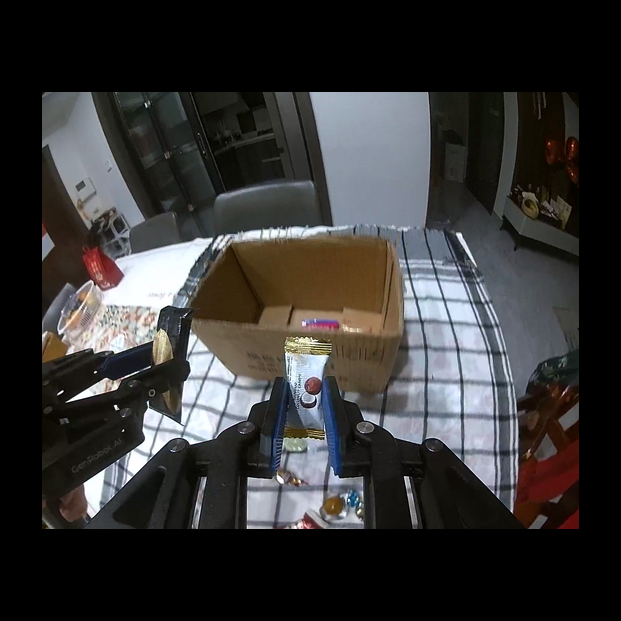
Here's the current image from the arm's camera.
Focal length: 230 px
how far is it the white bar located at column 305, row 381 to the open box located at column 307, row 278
The real-world distance between the white bar located at column 305, row 381 and the open box located at column 307, row 278 is approximately 24.8 centimetres.
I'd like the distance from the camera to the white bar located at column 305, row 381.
The white bar located at column 305, row 381 sits 11.7 centimetres from the camera.
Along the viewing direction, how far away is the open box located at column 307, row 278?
The open box located at column 307, row 278 appears at a camera distance of 34.9 centimetres.
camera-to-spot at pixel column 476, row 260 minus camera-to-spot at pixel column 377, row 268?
Measured from the camera, the spot at pixel column 476, row 260 sits behind the spot at pixel column 377, row 268 by 110.8 centimetres.
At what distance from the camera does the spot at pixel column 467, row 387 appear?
The spot at pixel column 467, row 387 lies at roughly 27.0 centimetres from the camera.
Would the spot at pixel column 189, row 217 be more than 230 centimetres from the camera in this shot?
no
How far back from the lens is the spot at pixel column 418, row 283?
The spot at pixel column 418, row 283 sits 41.4 centimetres from the camera.
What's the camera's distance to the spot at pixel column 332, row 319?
The depth at the spot at pixel column 332, row 319 is 38.3 centimetres.
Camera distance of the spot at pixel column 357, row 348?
Along the camera's viewing axis, the spot at pixel column 357, row 348 is 20.2 centimetres out.
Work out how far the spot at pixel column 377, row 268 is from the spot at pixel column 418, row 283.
The Euclidean distance from the spot at pixel column 377, row 268 to the spot at pixel column 418, row 283 measures 16.0 centimetres.
